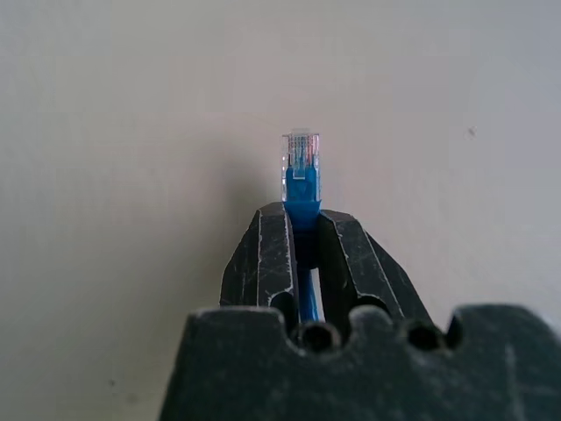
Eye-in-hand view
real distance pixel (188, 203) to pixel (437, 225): 9.0 centimeters.
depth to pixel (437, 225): 12.6 centimeters.
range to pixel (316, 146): 10.9 centimeters.
